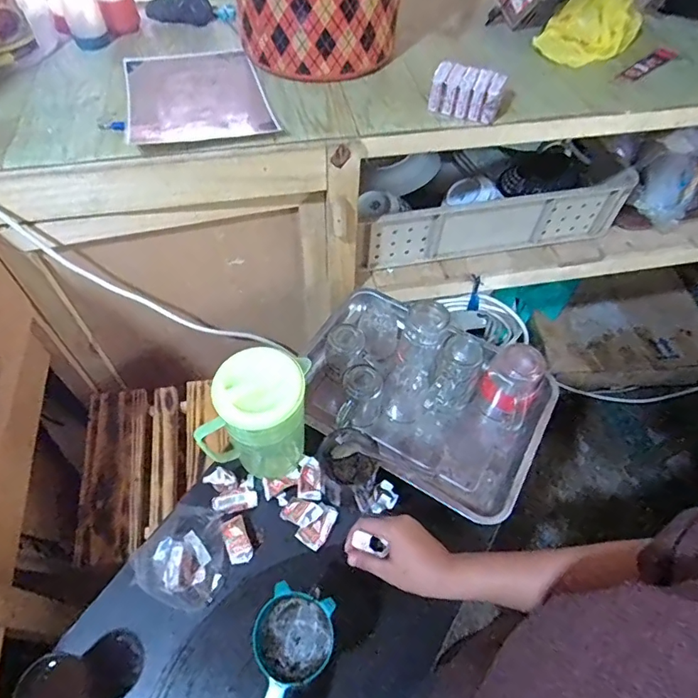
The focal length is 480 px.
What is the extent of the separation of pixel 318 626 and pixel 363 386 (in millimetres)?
321

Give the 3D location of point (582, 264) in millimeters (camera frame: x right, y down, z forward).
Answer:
(506, -183, 1066)

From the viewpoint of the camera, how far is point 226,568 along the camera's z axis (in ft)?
2.06

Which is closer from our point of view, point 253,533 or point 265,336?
point 253,533

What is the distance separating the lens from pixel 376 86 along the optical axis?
798 mm

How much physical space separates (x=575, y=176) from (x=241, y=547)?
966mm

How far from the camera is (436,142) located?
0.73 meters

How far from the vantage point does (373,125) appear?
72.3cm

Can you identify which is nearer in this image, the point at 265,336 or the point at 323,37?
the point at 323,37

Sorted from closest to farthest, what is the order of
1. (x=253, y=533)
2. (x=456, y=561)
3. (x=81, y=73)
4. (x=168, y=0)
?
(x=456, y=561) → (x=253, y=533) → (x=81, y=73) → (x=168, y=0)

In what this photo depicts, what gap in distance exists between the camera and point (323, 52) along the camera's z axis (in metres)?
0.75

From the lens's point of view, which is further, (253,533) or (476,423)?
(476,423)

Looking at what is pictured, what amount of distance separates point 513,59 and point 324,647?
0.99 metres

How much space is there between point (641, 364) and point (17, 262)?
1.59m

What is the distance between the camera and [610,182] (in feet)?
3.11

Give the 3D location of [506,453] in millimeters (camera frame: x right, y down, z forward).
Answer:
(247, 165, 768)

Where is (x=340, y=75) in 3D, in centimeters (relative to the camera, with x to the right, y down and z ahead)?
(-1.5, -44.6, 78.5)

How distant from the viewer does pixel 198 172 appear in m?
0.70

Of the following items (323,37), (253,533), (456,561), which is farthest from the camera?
(323,37)

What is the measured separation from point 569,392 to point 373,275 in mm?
846

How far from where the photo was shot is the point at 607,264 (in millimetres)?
1085

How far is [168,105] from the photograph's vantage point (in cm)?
73.4

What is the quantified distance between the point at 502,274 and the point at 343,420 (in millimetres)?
517
